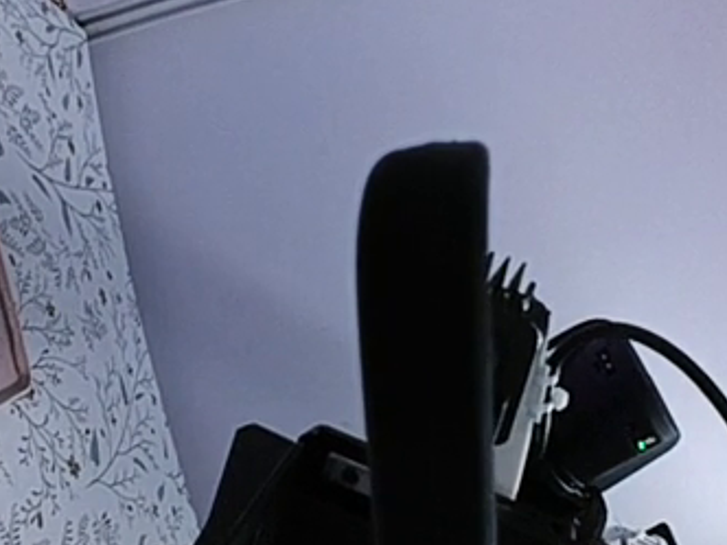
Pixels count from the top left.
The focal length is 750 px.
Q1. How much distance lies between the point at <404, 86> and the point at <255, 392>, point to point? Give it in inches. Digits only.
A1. 15.5

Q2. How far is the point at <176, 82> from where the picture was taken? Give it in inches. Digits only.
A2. 33.7

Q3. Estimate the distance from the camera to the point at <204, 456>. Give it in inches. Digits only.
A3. 33.1

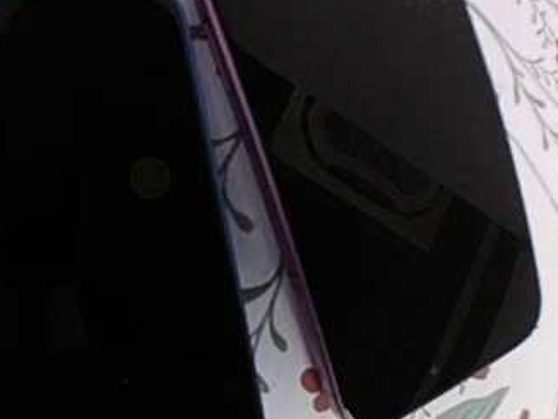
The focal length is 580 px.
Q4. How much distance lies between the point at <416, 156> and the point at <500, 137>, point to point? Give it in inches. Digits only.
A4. 1.2

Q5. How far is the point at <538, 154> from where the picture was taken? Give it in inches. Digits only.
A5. 6.6

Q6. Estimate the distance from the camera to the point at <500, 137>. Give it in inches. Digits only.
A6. 5.9

